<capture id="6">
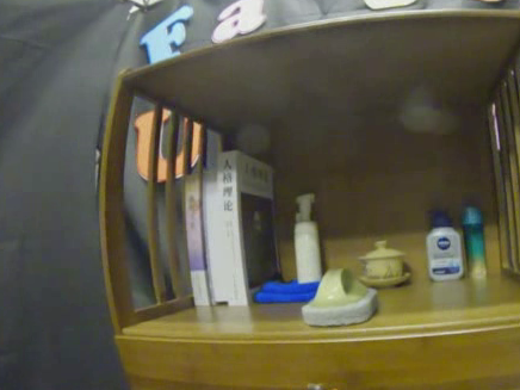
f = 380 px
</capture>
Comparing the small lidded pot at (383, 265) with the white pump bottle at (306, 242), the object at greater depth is the white pump bottle.
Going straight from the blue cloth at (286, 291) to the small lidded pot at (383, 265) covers 16.5cm.
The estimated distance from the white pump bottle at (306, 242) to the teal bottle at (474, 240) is 29.3cm.
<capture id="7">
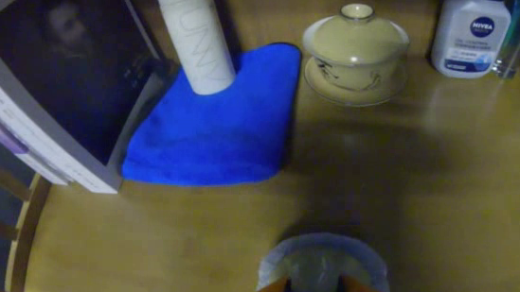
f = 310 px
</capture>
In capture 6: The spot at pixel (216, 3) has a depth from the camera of 138.0cm.
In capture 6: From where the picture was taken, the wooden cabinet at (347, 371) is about 31.8cm away.
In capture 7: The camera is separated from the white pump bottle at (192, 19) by 21.5cm.
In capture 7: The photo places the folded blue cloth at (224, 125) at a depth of 23.6cm.
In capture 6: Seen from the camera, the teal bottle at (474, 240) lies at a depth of 57.2cm.
